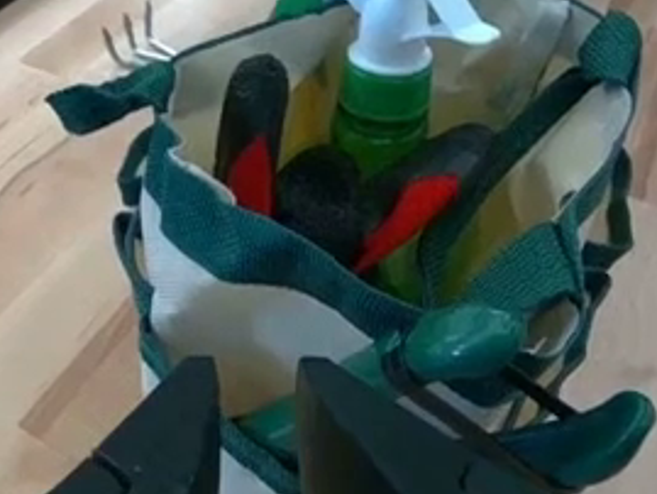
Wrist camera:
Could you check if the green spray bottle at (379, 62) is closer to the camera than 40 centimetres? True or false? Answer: true
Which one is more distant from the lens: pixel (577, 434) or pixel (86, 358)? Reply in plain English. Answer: Depth comparison of pixel (577, 434) and pixel (86, 358): the farther is pixel (86, 358).
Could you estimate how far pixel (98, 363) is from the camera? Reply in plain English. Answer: In this image, the depth of pixel (98, 363) is roughly 32.2 centimetres.
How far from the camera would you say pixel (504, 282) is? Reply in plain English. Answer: The estimated depth of pixel (504, 282) from the camera is 17.6 centimetres.
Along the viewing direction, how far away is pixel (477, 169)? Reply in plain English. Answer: In camera coordinates, pixel (477, 169) has a depth of 22.3 centimetres.
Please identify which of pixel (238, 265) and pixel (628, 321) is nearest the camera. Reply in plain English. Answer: In this photo, of pixel (238, 265) and pixel (628, 321), the one closer to the camera is pixel (238, 265).
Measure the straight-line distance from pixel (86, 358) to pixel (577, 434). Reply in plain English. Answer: A straight line from pixel (86, 358) to pixel (577, 434) would be 22.6 centimetres long.
